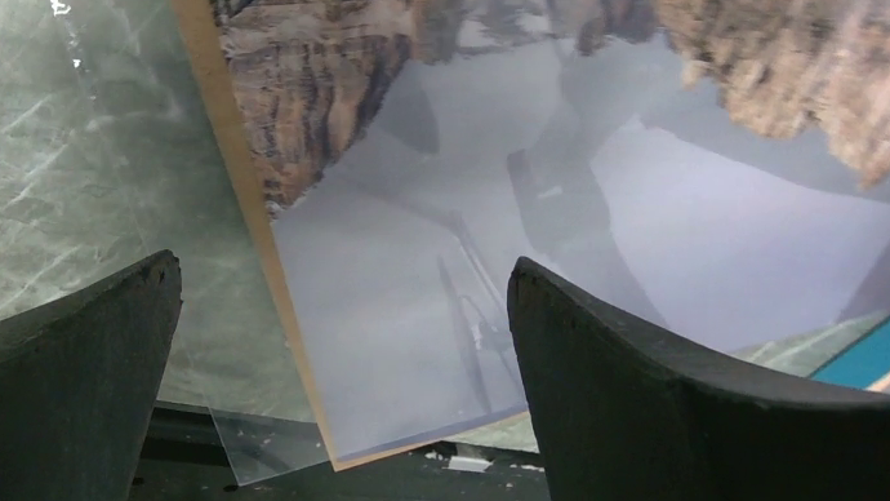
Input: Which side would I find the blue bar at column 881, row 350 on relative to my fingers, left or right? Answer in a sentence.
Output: With respect to the fingers, the blue bar at column 881, row 350 is located on the right.
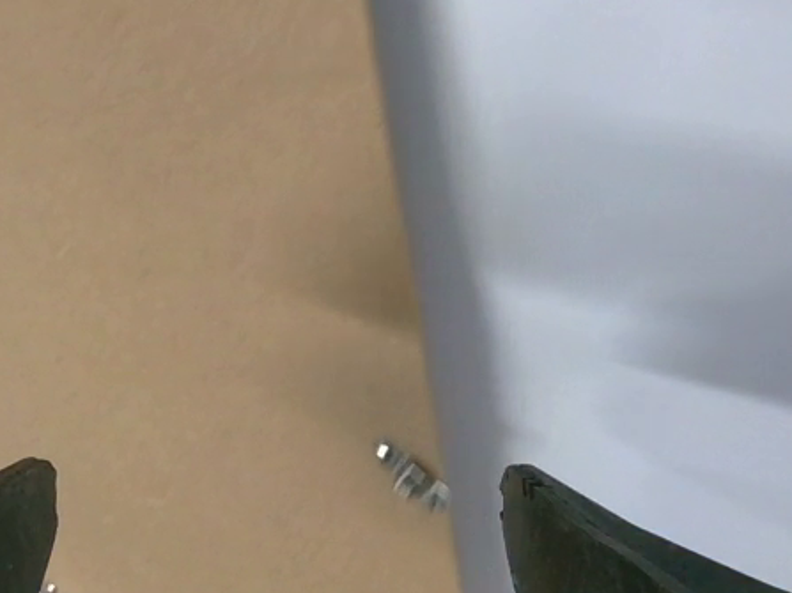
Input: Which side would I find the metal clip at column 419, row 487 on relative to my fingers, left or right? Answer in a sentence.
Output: With respect to the fingers, the metal clip at column 419, row 487 is located on the right.
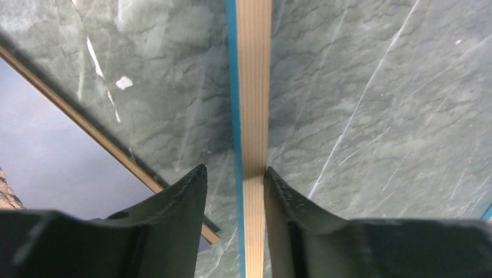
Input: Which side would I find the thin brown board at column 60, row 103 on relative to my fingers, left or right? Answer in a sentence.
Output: With respect to the fingers, the thin brown board at column 60, row 103 is located on the left.
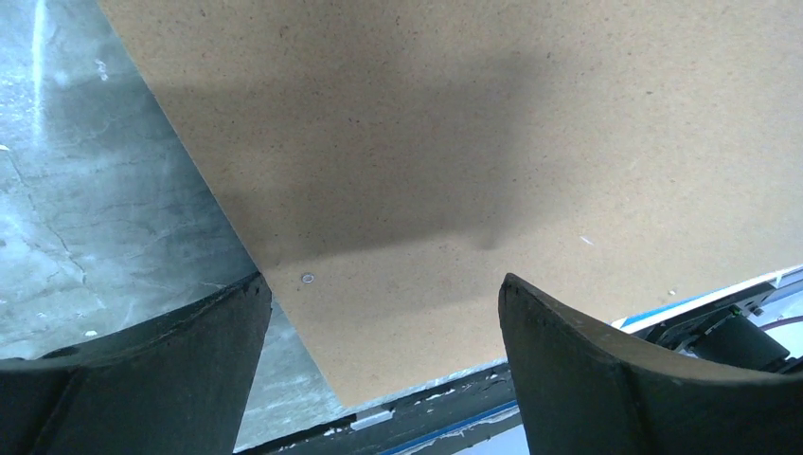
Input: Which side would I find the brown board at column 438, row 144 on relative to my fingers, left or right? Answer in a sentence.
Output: With respect to the fingers, the brown board at column 438, row 144 is located on the right.
